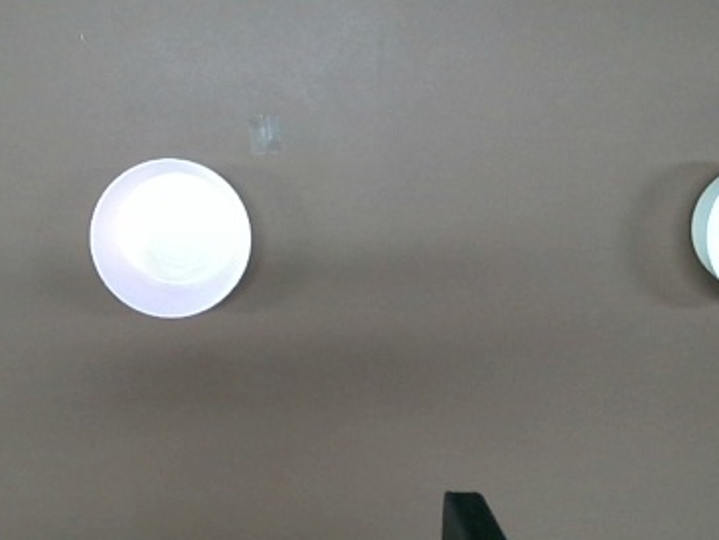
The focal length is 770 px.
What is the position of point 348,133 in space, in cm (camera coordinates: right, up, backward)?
(-0.9, 10.7, -59.9)

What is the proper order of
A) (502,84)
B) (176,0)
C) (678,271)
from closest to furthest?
(176,0) → (502,84) → (678,271)

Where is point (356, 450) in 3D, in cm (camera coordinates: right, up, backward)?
(-0.4, -14.6, -64.2)

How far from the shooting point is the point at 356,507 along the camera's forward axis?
0.650m

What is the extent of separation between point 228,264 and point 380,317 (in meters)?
0.130

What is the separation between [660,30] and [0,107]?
519 mm

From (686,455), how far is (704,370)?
73 mm

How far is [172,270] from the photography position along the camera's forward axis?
1.960ft

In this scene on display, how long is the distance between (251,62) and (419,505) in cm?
38.5

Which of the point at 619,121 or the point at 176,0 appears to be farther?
the point at 619,121

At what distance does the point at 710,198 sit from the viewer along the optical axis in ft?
2.037

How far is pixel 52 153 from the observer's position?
57.4 centimetres

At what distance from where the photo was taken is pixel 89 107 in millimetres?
571

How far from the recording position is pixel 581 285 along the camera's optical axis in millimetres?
641

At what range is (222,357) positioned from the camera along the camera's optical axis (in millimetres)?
617

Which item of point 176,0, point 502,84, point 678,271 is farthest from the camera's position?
point 678,271

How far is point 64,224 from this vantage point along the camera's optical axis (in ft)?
1.917

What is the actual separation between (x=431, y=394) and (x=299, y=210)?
18.5 centimetres

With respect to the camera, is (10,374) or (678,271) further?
(678,271)

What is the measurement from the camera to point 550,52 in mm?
607

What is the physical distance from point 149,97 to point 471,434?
1.231 ft

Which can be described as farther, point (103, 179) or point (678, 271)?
point (678, 271)

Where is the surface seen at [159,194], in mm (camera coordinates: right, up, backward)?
(-156, 58, -578)
